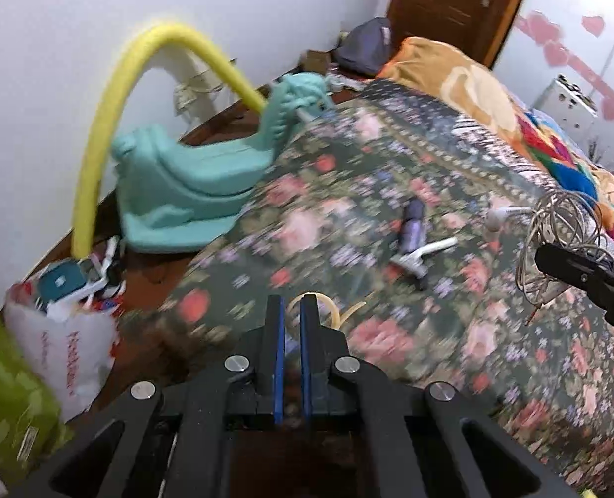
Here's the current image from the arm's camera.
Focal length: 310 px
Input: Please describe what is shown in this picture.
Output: A black robotic gripper is positioned over a bed with several small items on its cover, while a teal plastic ride-on toy, a yellow foam tube and filled bags stand beside the bed.
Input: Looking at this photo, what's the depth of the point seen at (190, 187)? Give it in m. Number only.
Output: 0.689
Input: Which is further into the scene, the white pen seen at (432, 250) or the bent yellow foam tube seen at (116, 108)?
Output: bent yellow foam tube
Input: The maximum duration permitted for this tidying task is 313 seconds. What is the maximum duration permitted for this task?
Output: 313 seconds
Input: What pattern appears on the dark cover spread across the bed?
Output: A floral pattern
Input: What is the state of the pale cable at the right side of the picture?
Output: The cable is gathered into a loose coil.
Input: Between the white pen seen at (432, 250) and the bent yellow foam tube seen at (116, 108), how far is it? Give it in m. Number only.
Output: 0.747
